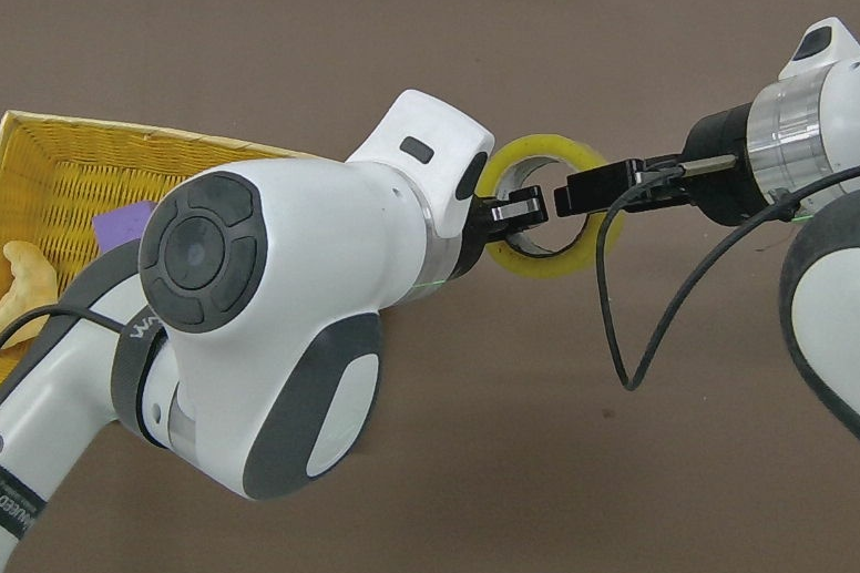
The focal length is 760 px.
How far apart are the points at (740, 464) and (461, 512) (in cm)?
31.5
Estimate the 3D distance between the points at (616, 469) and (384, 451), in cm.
26.0
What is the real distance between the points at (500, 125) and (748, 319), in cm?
36.1
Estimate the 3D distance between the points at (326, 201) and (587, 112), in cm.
58.1
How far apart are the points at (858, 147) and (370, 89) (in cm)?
61.0
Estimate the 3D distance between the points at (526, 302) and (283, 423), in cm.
51.8
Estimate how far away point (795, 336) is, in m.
0.33
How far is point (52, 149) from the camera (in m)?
0.84
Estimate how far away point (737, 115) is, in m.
0.46
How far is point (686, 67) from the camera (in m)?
0.90
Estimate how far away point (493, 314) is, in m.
0.86
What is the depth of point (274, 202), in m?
0.34
